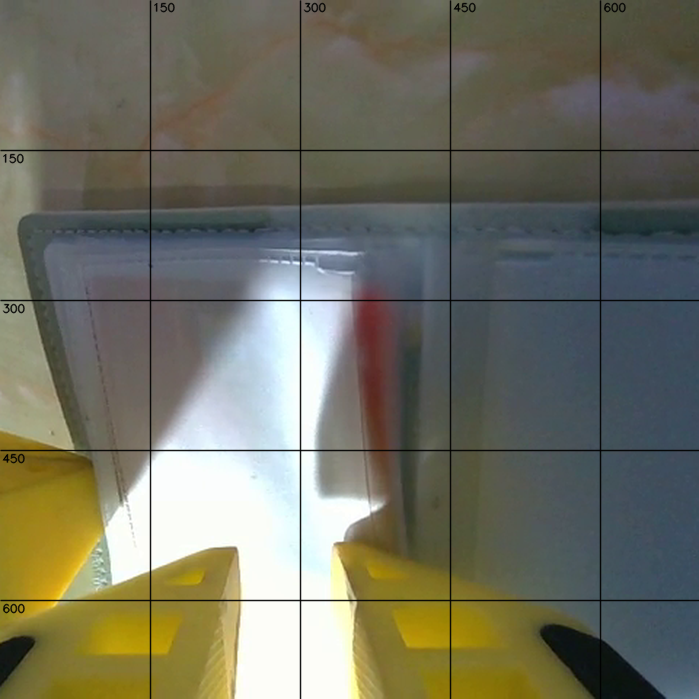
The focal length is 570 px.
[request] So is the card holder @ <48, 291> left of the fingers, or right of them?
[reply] left
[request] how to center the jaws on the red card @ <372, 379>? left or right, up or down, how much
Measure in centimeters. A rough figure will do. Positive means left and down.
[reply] [-1, -3]
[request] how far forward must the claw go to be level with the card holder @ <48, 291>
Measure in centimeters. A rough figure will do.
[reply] 5
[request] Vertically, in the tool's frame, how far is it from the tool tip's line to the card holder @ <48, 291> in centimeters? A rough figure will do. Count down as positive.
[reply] -3
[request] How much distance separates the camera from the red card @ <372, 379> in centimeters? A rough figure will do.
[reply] 9
